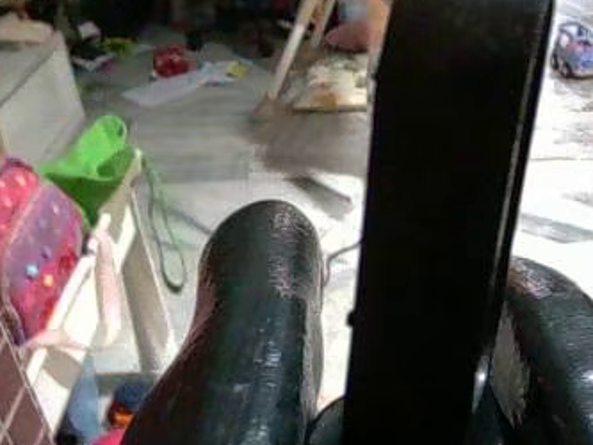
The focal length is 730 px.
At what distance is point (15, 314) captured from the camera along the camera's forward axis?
761mm

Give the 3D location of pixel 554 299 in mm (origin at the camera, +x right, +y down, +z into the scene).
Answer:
(26, 8, 72)

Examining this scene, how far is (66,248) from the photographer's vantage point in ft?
2.791

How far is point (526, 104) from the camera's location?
57 millimetres

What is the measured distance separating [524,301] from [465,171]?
22mm

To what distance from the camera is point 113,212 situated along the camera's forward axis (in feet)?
3.202

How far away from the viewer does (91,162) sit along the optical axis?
38.90 inches

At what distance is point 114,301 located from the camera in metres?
0.930

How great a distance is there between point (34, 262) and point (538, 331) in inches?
30.96

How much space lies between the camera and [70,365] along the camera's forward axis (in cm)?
82.8

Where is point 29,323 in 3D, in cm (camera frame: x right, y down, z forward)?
(-27.9, 10.6, 77.3)

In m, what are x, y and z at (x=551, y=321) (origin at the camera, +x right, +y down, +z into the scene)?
(0.025, 0.010, 0.069)

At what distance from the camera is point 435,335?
6.1cm

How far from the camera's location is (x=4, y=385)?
0.574 m
